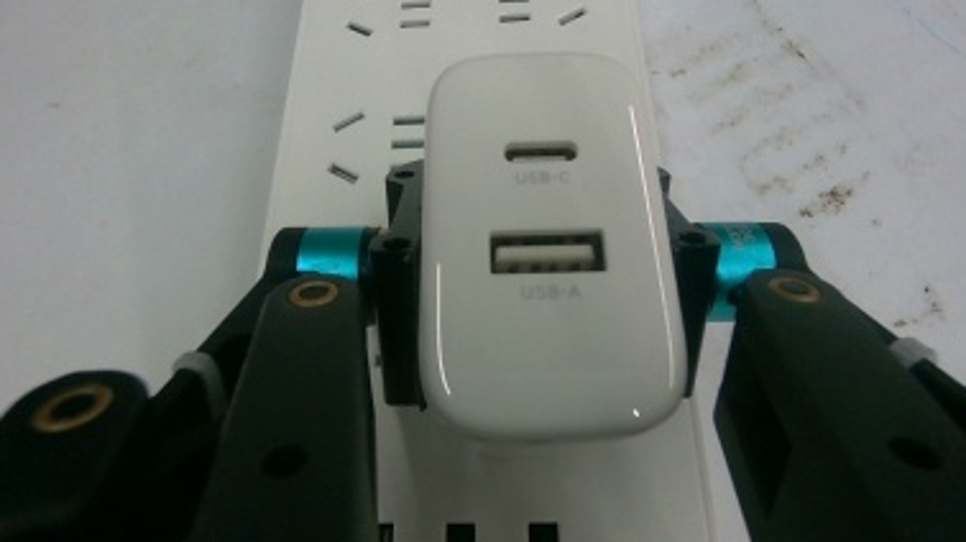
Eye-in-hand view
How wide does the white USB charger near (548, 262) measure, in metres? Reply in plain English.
The white USB charger near (548, 262) is approximately 0.035 metres in width.
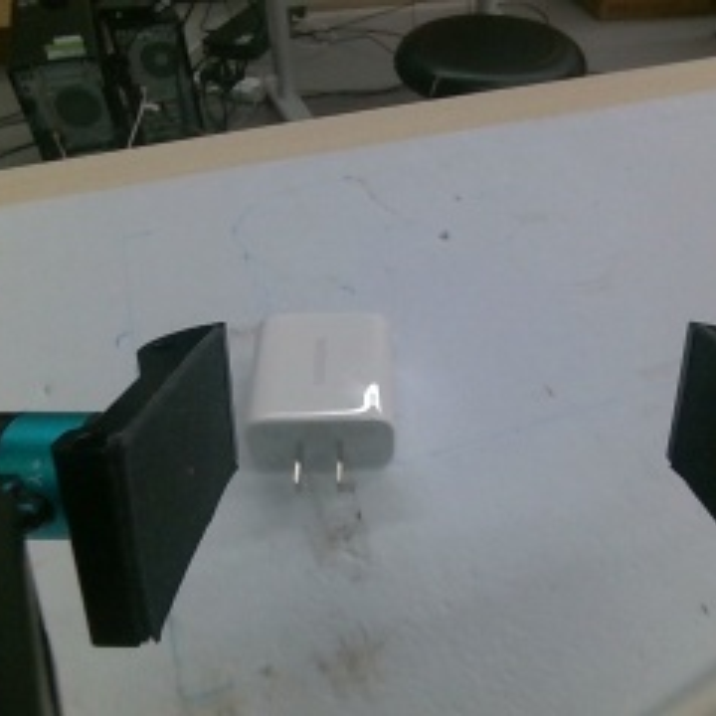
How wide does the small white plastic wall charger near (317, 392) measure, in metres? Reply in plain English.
The small white plastic wall charger near (317, 392) is approximately 0.042 metres in width.
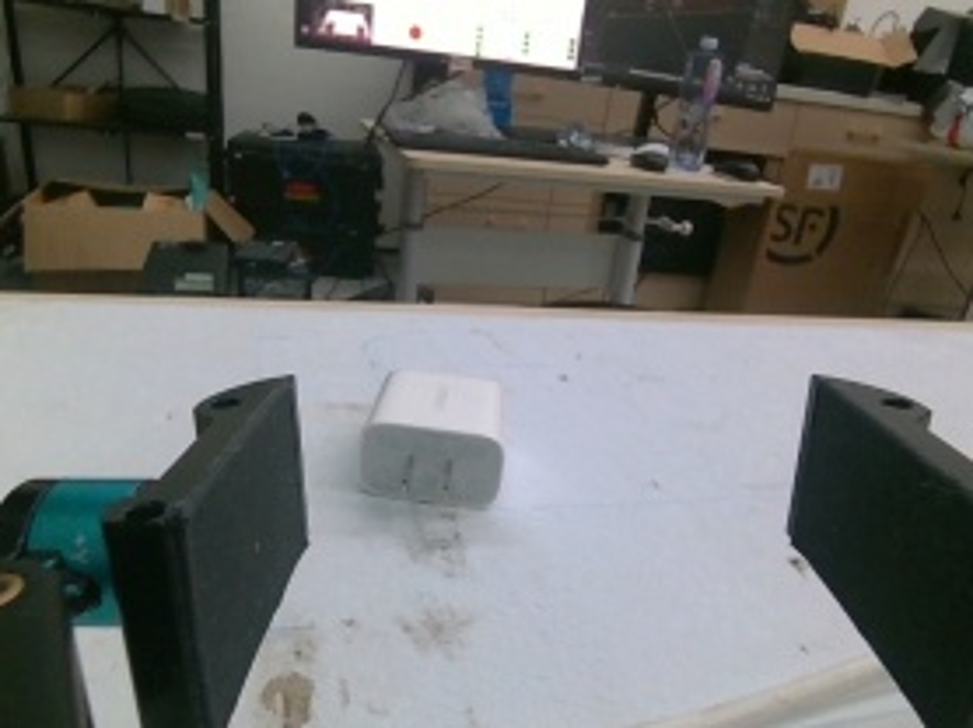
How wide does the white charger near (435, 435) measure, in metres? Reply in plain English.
The white charger near (435, 435) is approximately 0.044 metres in width.
